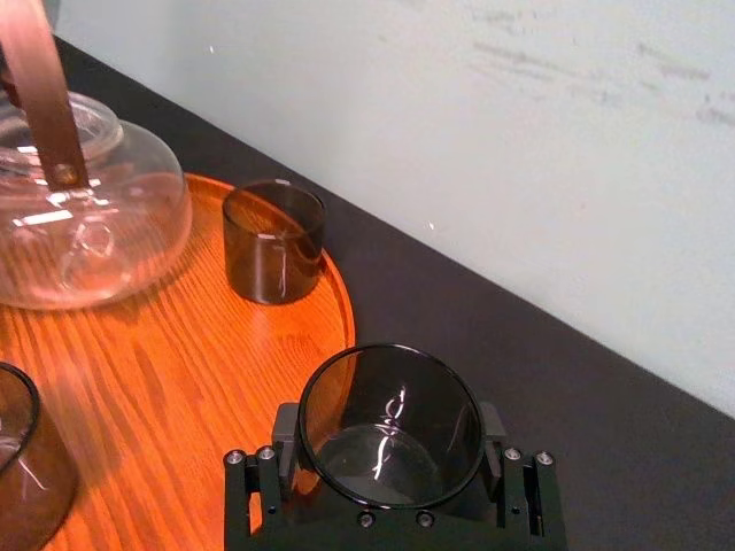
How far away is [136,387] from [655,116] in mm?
332

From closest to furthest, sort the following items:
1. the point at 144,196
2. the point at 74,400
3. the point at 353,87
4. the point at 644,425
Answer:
the point at 74,400 → the point at 144,196 → the point at 644,425 → the point at 353,87

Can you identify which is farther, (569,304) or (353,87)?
(353,87)

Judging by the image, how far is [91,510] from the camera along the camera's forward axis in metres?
0.19

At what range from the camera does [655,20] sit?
244 mm

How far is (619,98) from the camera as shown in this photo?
26.9 cm

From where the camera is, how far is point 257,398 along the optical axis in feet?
0.82

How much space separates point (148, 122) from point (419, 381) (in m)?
0.45

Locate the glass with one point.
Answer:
(391, 431)

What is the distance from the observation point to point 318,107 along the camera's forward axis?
41.1 cm

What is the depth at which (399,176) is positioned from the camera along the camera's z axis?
1.282 ft

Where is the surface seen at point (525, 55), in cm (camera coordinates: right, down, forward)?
(10.0, -14.7, 29.0)

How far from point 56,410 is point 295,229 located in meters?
0.18

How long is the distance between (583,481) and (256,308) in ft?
0.72

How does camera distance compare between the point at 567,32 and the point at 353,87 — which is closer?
the point at 567,32

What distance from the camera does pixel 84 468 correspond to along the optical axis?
0.679ft

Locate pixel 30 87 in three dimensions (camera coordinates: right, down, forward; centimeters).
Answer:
(-14.5, -8.3, 19.1)

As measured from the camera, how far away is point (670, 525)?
0.23 metres
